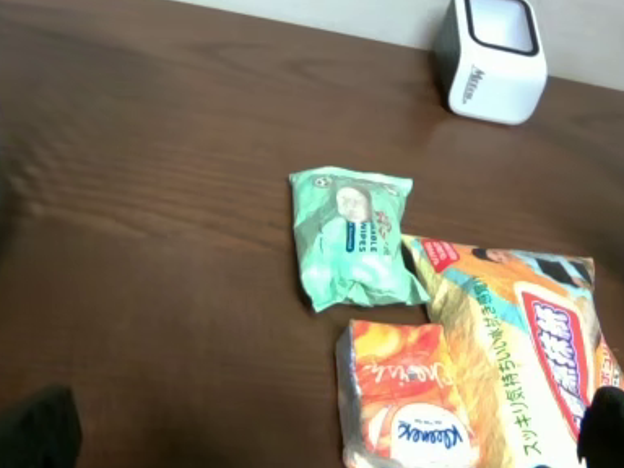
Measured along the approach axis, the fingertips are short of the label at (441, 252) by 205 millimetres.
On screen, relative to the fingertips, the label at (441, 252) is higher.
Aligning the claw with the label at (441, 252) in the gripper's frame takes 68 millimetres to the right and 78 millimetres down.
